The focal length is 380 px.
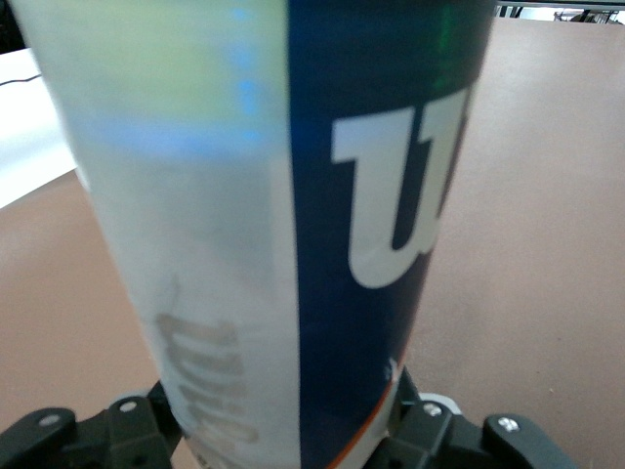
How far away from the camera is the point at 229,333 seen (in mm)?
71

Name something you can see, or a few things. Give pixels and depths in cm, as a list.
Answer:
- can (294, 225): 6.0 cm

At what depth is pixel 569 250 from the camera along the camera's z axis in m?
0.300

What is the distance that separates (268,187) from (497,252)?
0.948ft

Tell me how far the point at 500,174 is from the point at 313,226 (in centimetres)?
38.5

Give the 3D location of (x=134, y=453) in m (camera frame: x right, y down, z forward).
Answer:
(-0.041, 0.048, 0.084)

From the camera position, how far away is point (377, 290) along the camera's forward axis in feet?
0.238

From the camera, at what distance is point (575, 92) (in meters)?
0.560

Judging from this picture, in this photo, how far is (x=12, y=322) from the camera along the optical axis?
0.852 ft

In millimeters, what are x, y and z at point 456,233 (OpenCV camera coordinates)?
(120, -5, 322)

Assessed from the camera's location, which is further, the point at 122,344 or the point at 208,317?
the point at 122,344

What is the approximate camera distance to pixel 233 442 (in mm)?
91

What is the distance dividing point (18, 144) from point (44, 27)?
1.839 ft

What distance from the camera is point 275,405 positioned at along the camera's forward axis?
0.080m

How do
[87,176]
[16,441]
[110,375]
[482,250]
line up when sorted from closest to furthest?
[87,176]
[16,441]
[110,375]
[482,250]

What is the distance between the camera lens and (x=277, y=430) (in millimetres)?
85

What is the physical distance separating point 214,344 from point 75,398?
0.199 metres

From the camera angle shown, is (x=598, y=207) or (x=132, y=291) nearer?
(x=132, y=291)
